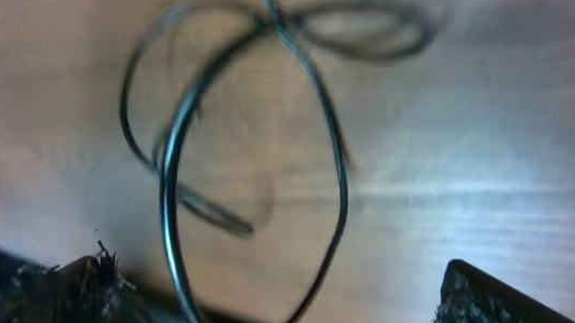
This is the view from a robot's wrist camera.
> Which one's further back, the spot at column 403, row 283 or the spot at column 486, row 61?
The spot at column 403, row 283
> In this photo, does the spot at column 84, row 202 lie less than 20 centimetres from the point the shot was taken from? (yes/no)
No
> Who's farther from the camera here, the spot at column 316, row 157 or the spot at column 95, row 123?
The spot at column 95, row 123
